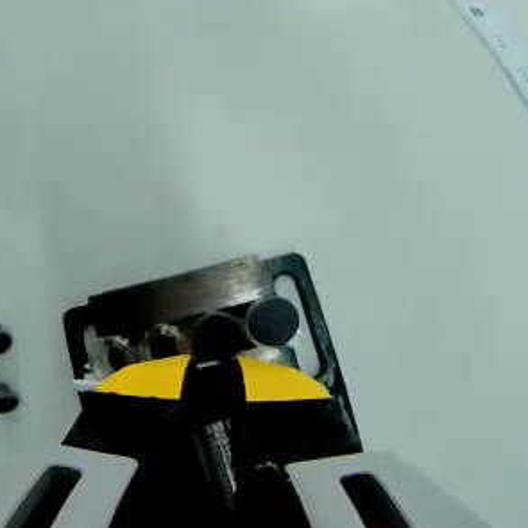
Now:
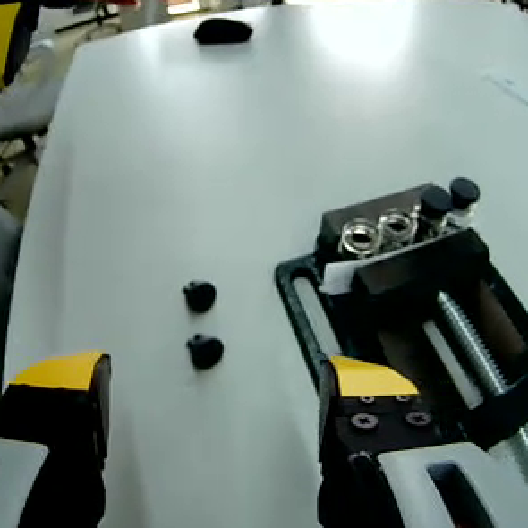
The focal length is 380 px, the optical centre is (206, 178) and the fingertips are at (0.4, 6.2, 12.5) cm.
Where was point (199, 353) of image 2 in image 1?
out of view
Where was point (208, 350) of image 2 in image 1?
[1, 402]
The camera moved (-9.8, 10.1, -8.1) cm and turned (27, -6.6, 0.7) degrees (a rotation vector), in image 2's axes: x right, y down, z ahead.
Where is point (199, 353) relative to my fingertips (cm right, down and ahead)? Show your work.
Match in image 1: out of view, so can't triangulate
Depth ≈ 17.8 cm
Right of the camera ≈ -0.4 cm
Down from the camera ≈ 8.8 cm
Offset = (right, down, depth) − fingertips = (-0.4, 8.8, 17.8) − (0.4, 6.2, 12.5) = (-0.8, 2.6, 5.3) cm
Is that point where the fingertips would close? no
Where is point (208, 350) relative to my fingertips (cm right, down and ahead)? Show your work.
Match in image 1: (1, 402)
Lens distortion: too large to triangulate
Depth ≈ 17.9 cm
Right of the camera ≈ 0.1 cm
Down from the camera ≈ 8.7 cm
Offset = (right, down, depth) − fingertips = (0.1, 8.7, 17.9) − (0.4, 6.2, 12.5) = (-0.3, 2.5, 5.4) cm
Is that point where the fingertips would close? no
